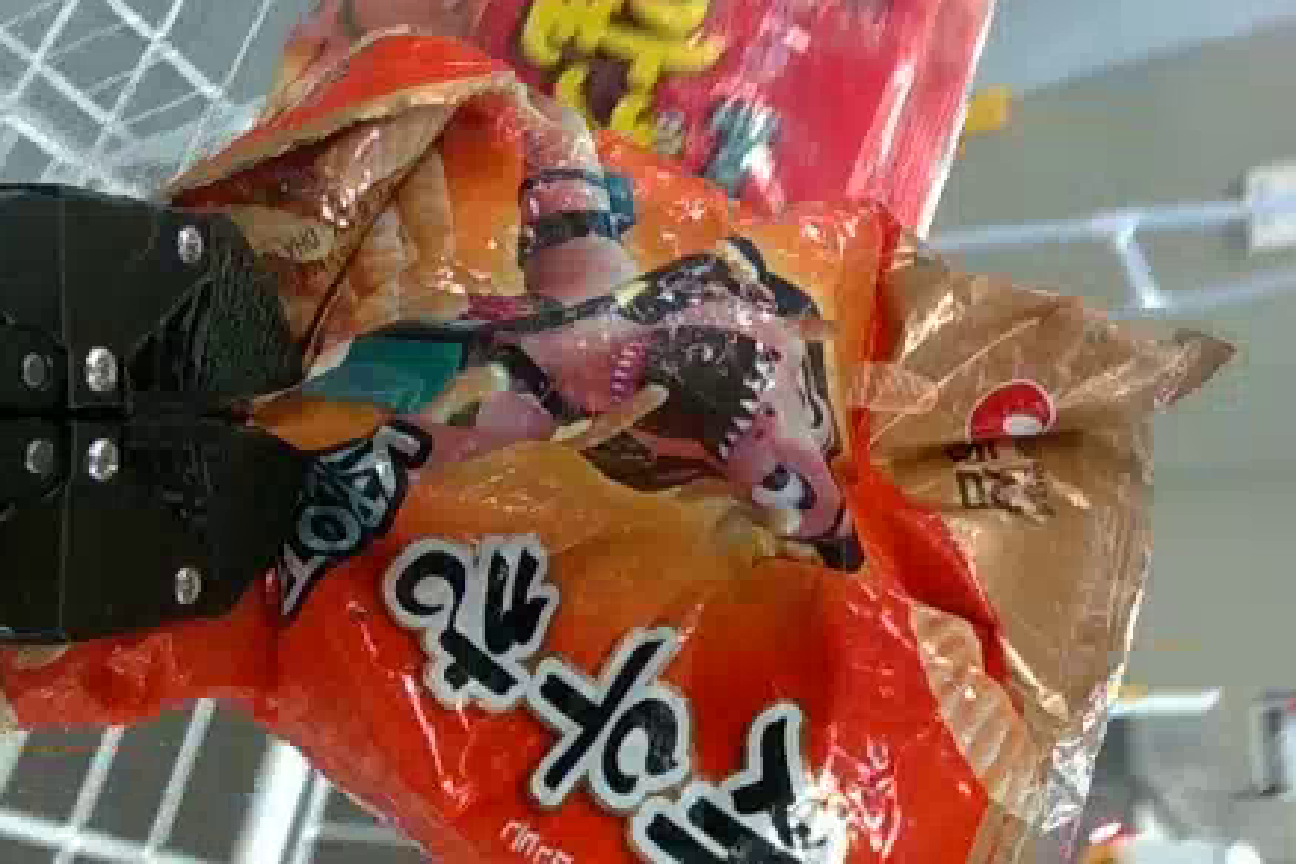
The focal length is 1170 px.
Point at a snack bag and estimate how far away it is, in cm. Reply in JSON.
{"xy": [803, 75], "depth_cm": 29.0}
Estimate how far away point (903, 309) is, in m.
0.21
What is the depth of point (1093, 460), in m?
0.20
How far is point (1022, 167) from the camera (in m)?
1.68
